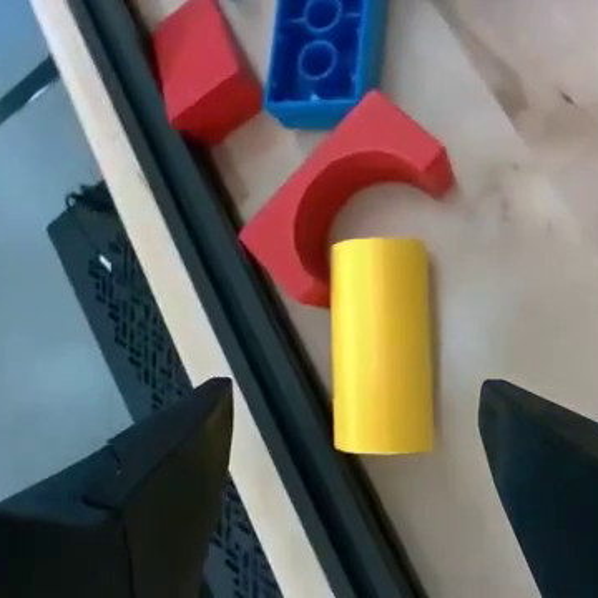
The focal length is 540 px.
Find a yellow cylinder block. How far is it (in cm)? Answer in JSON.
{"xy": [379, 346], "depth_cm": 15.0}
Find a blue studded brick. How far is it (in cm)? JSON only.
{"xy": [326, 60], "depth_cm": 17.4}
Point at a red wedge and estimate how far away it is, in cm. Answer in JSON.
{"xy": [203, 67], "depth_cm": 18.4}
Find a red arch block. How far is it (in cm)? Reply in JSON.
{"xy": [351, 180], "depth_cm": 17.1}
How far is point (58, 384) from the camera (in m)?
1.294
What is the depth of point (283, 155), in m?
0.194
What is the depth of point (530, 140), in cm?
16.6
